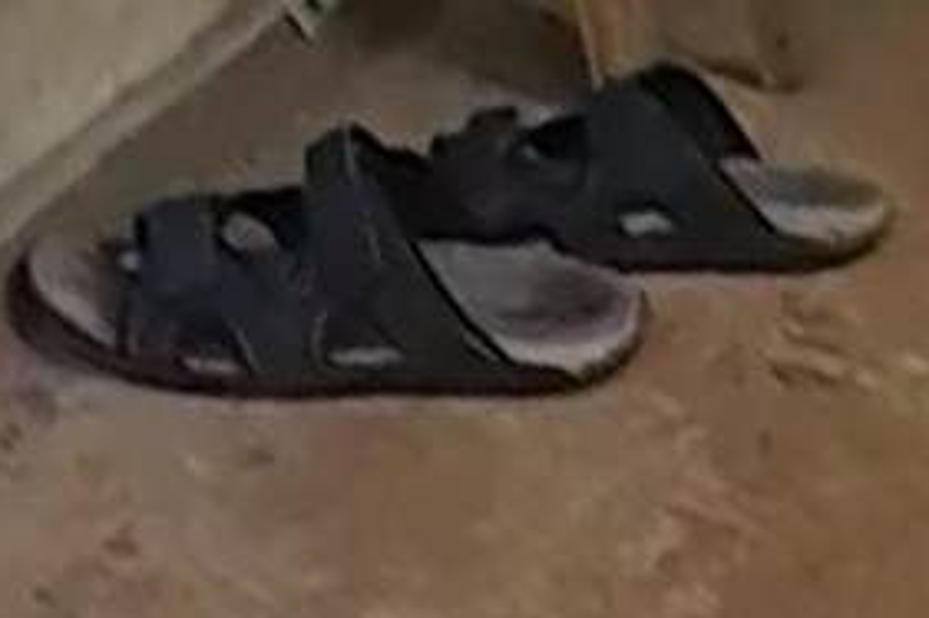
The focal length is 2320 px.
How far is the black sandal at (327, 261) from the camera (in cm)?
104.2
